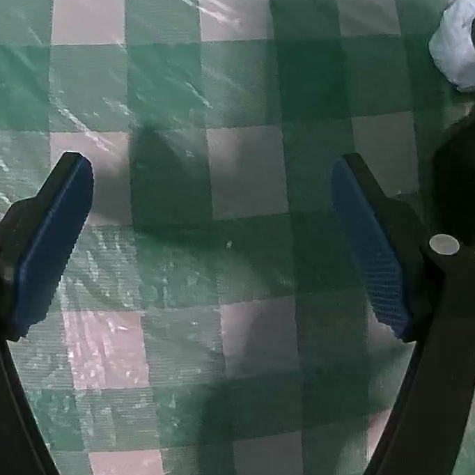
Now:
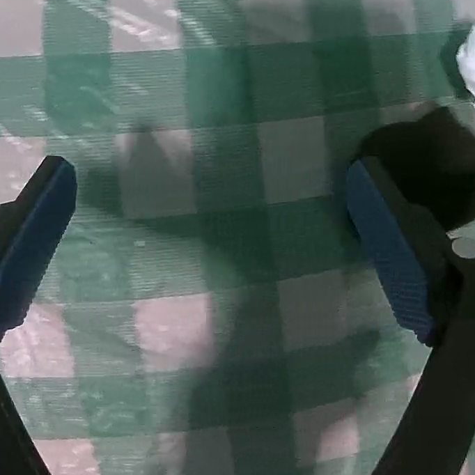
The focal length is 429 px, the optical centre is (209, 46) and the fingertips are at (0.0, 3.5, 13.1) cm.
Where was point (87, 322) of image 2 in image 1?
[168, 330]
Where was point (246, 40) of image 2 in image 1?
[338, 31]
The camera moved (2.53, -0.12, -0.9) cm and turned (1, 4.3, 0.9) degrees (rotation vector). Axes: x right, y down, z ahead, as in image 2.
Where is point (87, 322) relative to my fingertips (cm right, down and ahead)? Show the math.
Match in image 1: (168, 330)
Lens distortion: too large to triangulate
Depth by eye ≈ 14.3 cm
Right of the camera ≈ -5.0 cm
Down from the camera ≈ 11.2 cm
Offset = (right, down, depth) - fingertips = (-5.0, 11.2, 14.3) - (0.0, 3.5, 13.1) = (-5.0, 7.7, 1.2) cm
Would closing now pinch that exact spot? no
